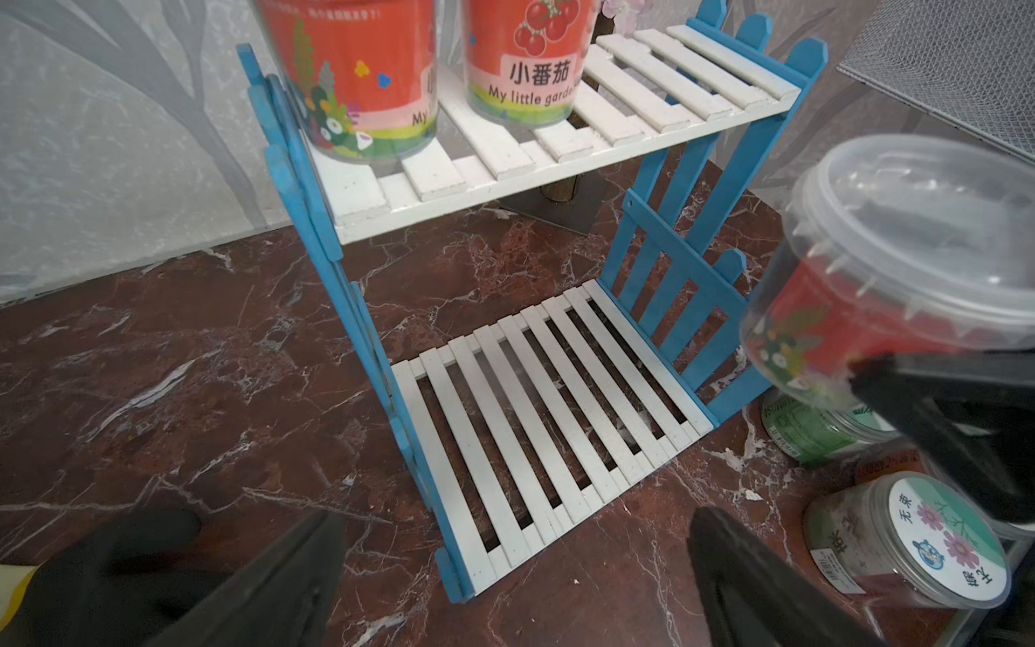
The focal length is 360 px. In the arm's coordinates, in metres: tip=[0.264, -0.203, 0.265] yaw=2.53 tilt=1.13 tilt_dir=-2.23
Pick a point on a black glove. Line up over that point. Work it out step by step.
Black glove: pixel (102, 596)
Spot straight below the gripper: (487, 589)
Offset right in the image ≈ -0.271 m
Offset up in the image ≈ -0.004 m
Image right, in the arm's axes = (cos(yaw), sin(yaw)) = (cos(2.53), sin(2.53)) = (-0.819, 0.574)
Image up, in the arm's axes = (-sin(yaw), cos(yaw)) = (-0.574, -0.819)
Move = offset right × image right + offset up × image up = -0.271 × (-0.819, 0.574) + (-0.004) × (-0.574, -0.819) = (0.224, -0.152) m
New position = tip + move = (0.264, -0.203) + (0.224, -0.152) = (0.488, -0.355) m
Length of the move = √(0.224² + (-0.152)²) = 0.271 m
Lined up before moving (within 0.02 m)? 0.271 ≥ 0.02, so no
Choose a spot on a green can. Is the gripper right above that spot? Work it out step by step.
Green can: pixel (814, 434)
Spot straight below the gripper: (487, 589)
Offset right in the image ≈ 0.308 m
Offset up in the image ≈ 0.112 m
Image right, in the arm's axes = (cos(yaw), sin(yaw)) = (cos(2.53), sin(2.53)) = (-0.819, 0.574)
Image up, in the arm's axes = (-sin(yaw), cos(yaw)) = (-0.574, -0.819)
Move = offset right × image right + offset up × image up = 0.308 × (-0.819, 0.574) + 0.112 × (-0.574, -0.819) = (-0.317, 0.085) m
New position = tip + move = (0.264, -0.203) + (-0.317, 0.085) = (-0.053, -0.118) m
Length of the move = √((-0.317)² + 0.085²) = 0.328 m
Lined up (within 0.02 m)? 0.328 ≥ 0.02, so no
